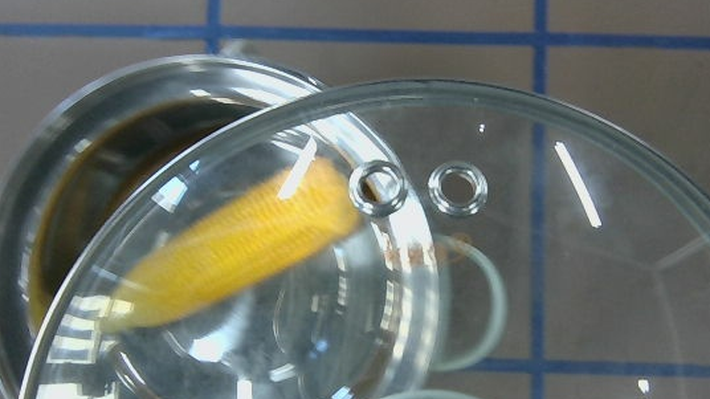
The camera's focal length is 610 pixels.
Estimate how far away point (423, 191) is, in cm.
21.0
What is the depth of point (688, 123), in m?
0.457
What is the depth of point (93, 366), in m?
0.197
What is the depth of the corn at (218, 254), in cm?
20.0
